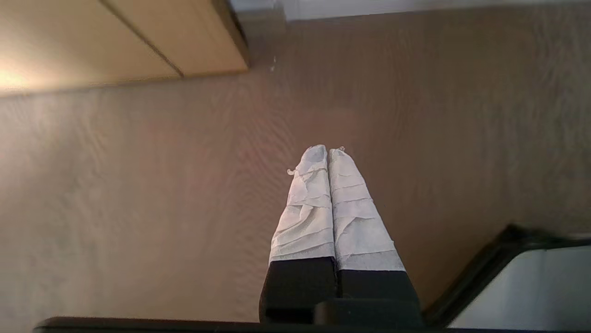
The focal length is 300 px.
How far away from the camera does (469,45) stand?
2.181ft

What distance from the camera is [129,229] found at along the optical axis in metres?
0.677

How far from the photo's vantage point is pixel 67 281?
0.675 meters

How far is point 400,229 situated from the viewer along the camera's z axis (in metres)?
0.619

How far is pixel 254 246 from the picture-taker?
640 mm

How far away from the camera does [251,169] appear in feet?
2.187

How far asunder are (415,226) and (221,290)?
425 mm

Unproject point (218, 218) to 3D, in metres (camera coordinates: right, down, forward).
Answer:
(-0.168, 0.104, 0.657)

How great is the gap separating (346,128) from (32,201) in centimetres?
75.7

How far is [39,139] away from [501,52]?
109.2 centimetres

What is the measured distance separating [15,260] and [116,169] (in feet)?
1.025

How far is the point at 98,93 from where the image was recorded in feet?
2.398

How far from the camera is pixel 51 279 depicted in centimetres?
68.0

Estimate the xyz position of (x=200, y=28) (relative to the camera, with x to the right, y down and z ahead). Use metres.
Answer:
(-0.168, -0.249, 0.530)

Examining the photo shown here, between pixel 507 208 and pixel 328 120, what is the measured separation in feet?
1.336

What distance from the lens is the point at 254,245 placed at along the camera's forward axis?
0.640 meters

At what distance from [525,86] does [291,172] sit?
533 millimetres

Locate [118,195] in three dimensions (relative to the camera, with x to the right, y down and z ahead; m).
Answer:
(-0.407, 0.058, 0.691)
